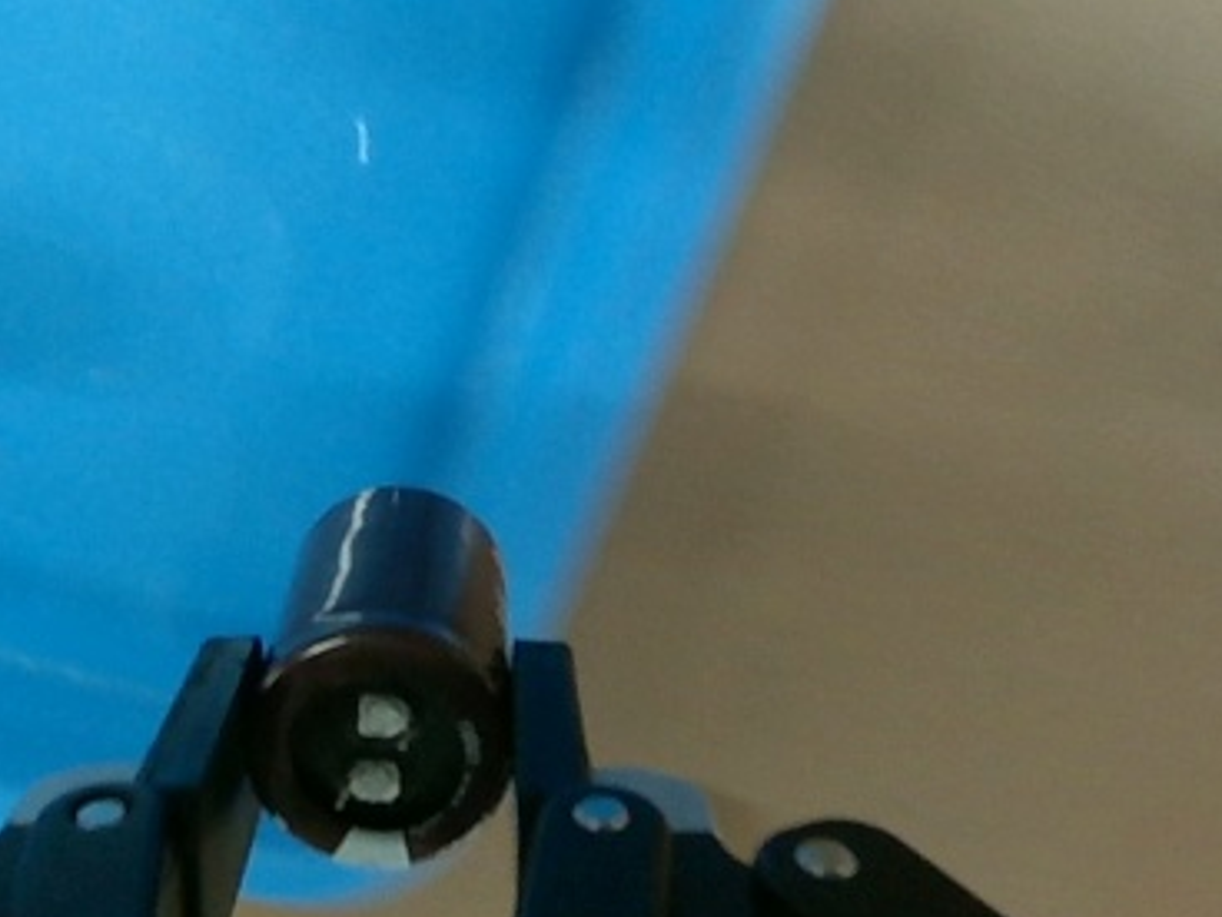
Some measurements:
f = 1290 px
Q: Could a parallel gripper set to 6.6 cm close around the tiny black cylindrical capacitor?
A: yes
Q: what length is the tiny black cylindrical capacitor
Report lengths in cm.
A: about 4.7 cm
